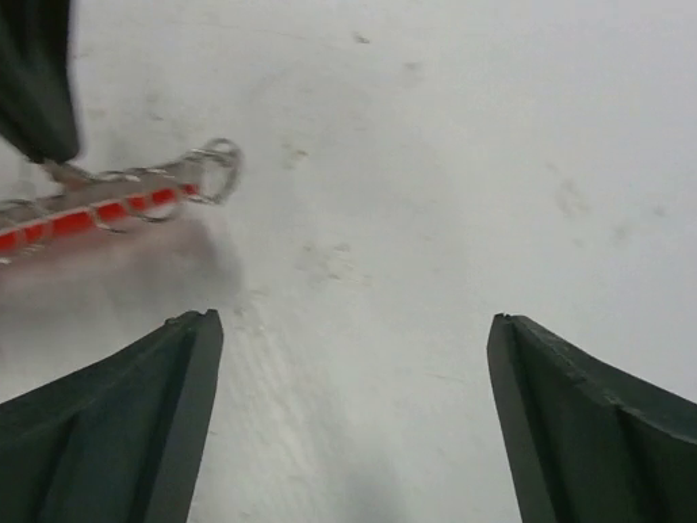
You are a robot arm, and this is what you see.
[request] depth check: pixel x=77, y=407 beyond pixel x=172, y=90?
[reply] No.
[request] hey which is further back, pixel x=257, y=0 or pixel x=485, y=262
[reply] Pixel x=257, y=0, by depth.
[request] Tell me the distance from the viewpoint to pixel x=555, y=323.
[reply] 30.1 cm.
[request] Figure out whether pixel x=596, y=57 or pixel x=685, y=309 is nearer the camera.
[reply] Should be pixel x=685, y=309.
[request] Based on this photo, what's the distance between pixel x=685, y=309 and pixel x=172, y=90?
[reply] Roughly 30.7 cm in a straight line.
